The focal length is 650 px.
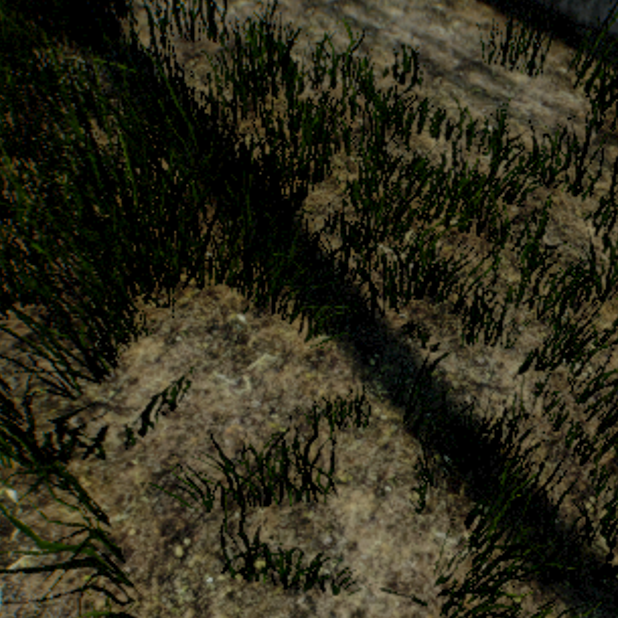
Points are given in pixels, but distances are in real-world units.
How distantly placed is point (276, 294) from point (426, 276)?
0.63 meters

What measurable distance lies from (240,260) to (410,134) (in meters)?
1.33

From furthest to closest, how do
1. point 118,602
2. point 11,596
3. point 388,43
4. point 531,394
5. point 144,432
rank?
point 388,43
point 531,394
point 144,432
point 11,596
point 118,602

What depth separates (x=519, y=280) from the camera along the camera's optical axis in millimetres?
2931

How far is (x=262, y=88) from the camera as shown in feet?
12.1

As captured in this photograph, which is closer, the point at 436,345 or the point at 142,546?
the point at 142,546

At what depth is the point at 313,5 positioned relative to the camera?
4539 mm

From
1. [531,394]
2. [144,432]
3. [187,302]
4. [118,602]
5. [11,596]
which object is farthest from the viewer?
[187,302]

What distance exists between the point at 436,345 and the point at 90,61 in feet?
8.30

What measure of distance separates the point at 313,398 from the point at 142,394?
1.97ft

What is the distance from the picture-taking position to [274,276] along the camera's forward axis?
102 inches

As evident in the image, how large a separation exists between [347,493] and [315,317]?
2.35ft

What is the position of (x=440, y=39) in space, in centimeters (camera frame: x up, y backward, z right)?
(175, -440, 90)

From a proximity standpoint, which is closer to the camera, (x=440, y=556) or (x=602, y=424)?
(x=440, y=556)

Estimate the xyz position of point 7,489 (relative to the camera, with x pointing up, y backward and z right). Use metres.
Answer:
(-0.58, -2.18, -0.92)

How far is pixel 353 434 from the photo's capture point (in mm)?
2345

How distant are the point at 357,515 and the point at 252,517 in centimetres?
34

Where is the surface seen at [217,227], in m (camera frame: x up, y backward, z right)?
(0.34, -3.05, -0.37)

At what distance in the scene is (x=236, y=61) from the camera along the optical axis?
346 cm

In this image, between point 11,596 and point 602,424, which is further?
point 602,424

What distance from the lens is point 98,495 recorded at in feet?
7.12

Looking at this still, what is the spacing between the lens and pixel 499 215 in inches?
115

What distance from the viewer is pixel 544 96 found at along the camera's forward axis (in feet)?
13.3
